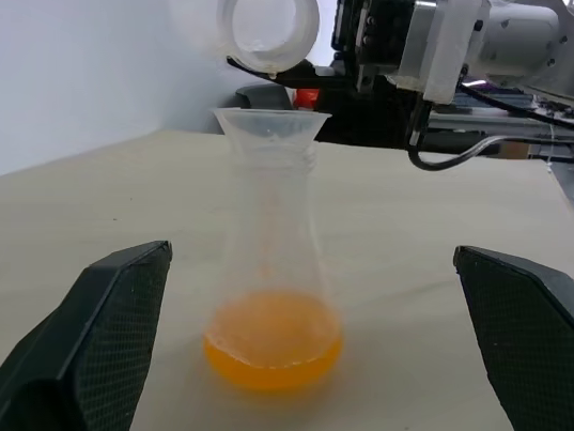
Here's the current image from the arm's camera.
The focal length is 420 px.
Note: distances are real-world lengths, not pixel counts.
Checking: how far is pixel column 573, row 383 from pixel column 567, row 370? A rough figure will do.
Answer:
2 millimetres.
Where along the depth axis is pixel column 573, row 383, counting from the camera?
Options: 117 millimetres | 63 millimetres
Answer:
63 millimetres
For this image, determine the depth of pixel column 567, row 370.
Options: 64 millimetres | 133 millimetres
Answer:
64 millimetres
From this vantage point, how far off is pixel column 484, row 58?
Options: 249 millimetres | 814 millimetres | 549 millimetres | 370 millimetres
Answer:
249 millimetres
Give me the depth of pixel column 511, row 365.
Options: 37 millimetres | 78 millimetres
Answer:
78 millimetres
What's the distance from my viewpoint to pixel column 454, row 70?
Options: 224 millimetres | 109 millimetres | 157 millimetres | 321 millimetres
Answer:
224 millimetres
